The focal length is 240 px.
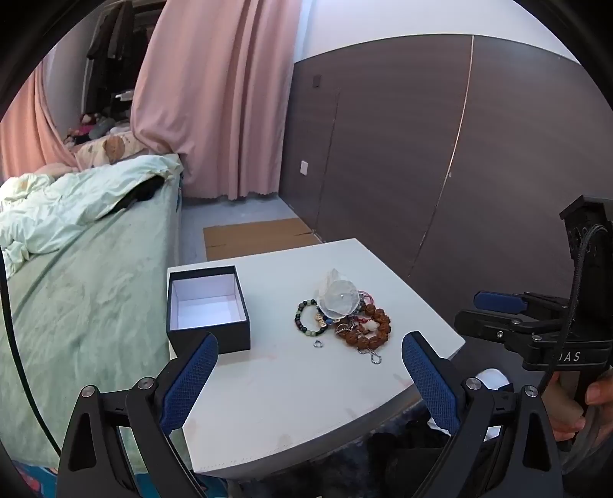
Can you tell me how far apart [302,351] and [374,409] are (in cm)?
12.6

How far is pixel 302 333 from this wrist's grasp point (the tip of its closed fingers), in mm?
215

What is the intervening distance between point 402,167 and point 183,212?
149.1cm

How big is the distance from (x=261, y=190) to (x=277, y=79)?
2.940 feet

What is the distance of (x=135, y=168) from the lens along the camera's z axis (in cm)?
64.0

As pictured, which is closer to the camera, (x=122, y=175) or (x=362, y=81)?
(x=122, y=175)

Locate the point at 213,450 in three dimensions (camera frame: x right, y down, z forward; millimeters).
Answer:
(-99, 193, 177)

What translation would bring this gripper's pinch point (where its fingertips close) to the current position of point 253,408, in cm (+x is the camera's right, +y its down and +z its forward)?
(-6.3, 12.7, 10.0)

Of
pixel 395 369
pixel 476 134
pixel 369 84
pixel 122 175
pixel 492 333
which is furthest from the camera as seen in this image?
pixel 369 84

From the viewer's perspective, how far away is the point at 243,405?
23.2 centimetres

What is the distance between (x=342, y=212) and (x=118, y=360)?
3.748 ft

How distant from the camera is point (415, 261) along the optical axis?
829mm

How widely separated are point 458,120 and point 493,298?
670 millimetres

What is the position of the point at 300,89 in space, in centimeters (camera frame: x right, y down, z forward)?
(-5.9, -125.2, 132.2)

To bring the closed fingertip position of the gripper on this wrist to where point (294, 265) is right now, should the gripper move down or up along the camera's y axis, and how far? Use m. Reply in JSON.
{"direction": "up", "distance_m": 0.038}

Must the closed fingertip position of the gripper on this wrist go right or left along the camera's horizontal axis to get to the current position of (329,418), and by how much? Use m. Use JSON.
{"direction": "right", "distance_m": 0.025}

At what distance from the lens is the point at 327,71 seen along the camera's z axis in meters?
1.026

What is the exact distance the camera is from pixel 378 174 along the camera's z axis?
91.9 cm

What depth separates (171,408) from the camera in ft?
0.199

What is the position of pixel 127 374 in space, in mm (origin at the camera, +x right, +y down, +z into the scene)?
(-238, 142, 219)

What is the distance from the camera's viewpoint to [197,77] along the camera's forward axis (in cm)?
104.9

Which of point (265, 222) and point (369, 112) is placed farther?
point (265, 222)

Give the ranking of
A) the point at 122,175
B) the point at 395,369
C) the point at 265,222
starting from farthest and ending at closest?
the point at 265,222
the point at 122,175
the point at 395,369

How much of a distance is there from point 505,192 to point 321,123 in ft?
3.528

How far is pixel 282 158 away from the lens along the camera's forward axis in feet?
5.737

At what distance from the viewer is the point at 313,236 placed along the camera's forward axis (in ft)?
4.803

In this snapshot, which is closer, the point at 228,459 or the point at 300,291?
the point at 228,459
